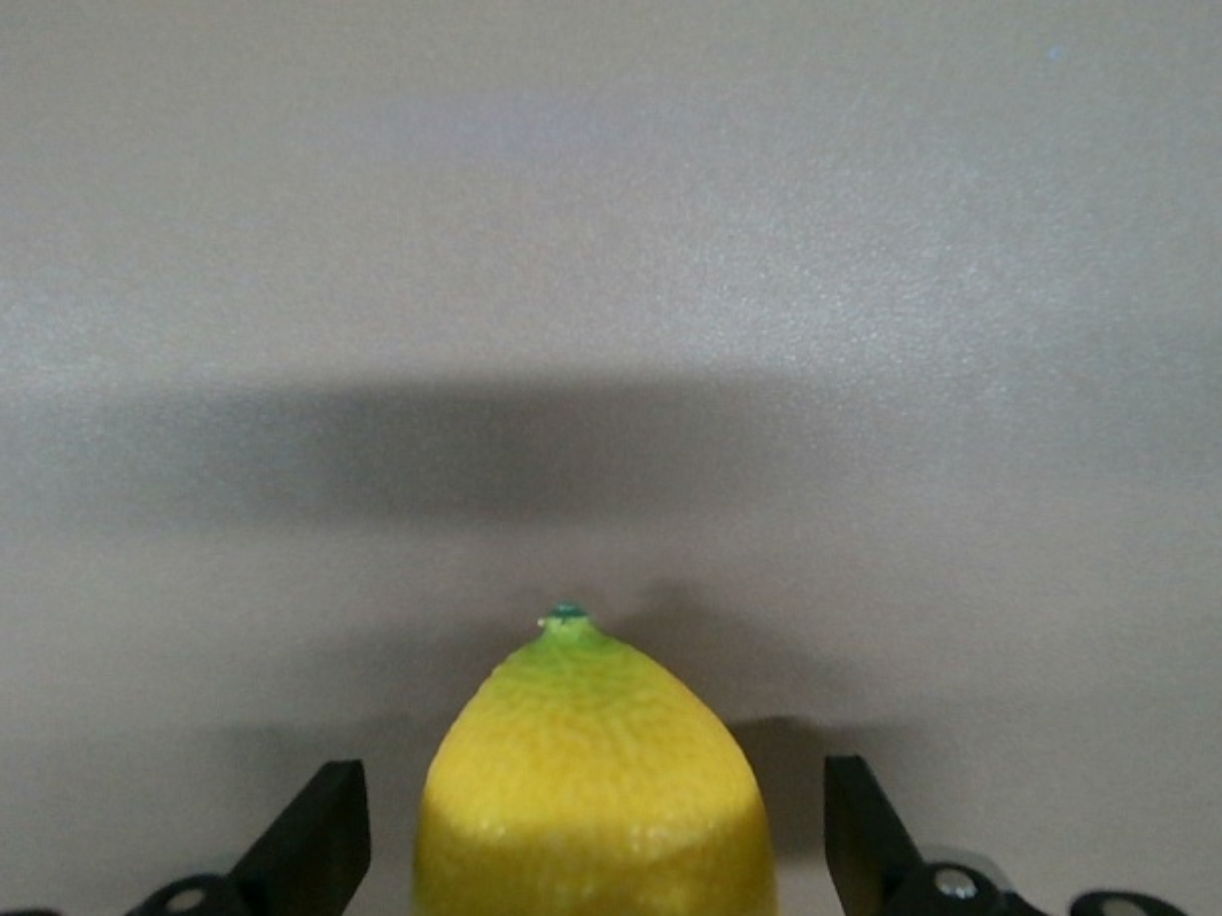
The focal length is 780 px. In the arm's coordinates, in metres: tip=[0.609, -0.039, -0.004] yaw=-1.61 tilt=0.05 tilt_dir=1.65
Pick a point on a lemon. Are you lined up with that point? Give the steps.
Lemon: pixel (594, 755)
Going straight down, the gripper lands at: (598, 769)
Offset right in the picture ≈ 0.004 m
Offset up in the picture ≈ 0.023 m
Picture right, in the arm's axes = (cos(yaw), sin(yaw)) = (cos(-1.61), sin(-1.61)) = (-0.039, -0.999)
Picture up, in the arm's axes = (-sin(yaw), cos(yaw)) = (0.999, -0.039)
Move = offset right · picture right + offset up · picture up = 0.004 · (-0.039, -0.999) + 0.023 · (0.999, -0.039) = (0.023, -0.005) m
Goal = tip + move = (0.609, -0.039) + (0.023, -0.005) = (0.632, -0.044) m
Length of the move = √(0.023² + (-0.005)²) = 0.024 m
Lined up (within 0.02 m)? 0.024 ≥ 0.02, so no
